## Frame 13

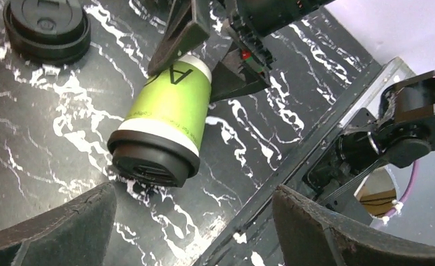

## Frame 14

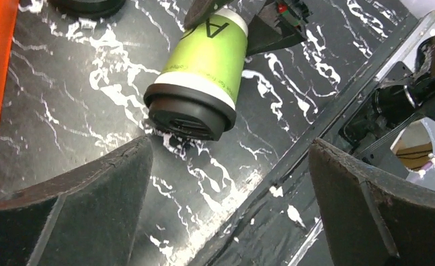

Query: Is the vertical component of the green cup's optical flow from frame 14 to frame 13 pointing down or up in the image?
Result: Down
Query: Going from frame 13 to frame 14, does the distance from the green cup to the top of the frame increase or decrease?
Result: Decrease
